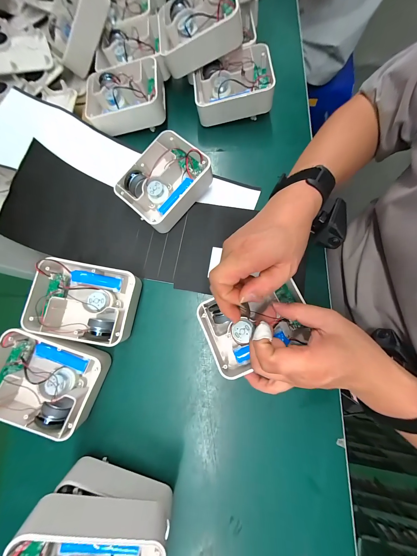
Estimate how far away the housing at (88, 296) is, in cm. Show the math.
Endpoints: (29, 292), (135, 313)
Actual size ≈ 15.1 cm
Apparent size = √((135 - 29)² + (313 - 292)²) = 108 px
Focal length ≈ 210 px
Depth = focal length × actual size / apparent size = 210 × 15.1 / 108 = 29.4 cm
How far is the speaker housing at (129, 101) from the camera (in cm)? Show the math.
Endpoints: (85, 96), (165, 96)
Actual size ≈ 13.8 cm
Apparent size = 165 - 85 = 80 px
Depth = focal length × actual size / apparent size = 210 × 13.8 / 80 = 36.2 cm
